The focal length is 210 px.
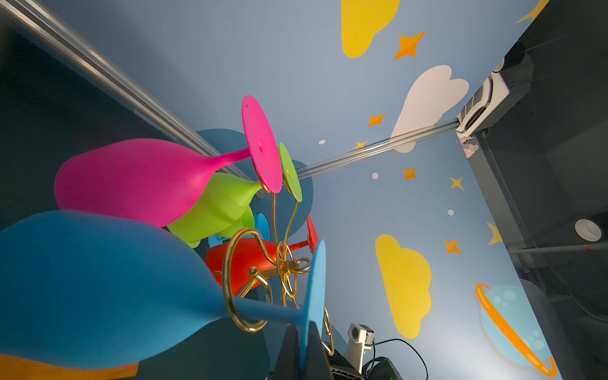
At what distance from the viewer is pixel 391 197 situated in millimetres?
860

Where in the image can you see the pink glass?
[131,180]

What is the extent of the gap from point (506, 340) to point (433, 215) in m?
0.44

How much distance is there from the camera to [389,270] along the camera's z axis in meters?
0.82

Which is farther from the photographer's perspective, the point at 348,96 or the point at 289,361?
the point at 348,96

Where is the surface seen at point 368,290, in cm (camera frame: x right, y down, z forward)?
(26.5, 28.3, 82.3)

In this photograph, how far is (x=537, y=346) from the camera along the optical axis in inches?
27.02

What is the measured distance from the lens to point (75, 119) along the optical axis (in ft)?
1.17

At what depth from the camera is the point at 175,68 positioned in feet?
1.35

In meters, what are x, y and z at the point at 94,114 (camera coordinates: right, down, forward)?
(-0.373, -0.166, 0.390)

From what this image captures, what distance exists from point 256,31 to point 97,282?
446mm

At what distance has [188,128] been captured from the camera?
52.0 centimetres

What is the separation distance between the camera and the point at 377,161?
2.941 ft

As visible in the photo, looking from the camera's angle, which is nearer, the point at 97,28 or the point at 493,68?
the point at 97,28

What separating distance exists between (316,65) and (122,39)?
1.157ft

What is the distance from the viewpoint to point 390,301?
799 millimetres

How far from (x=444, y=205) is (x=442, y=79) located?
0.42 metres
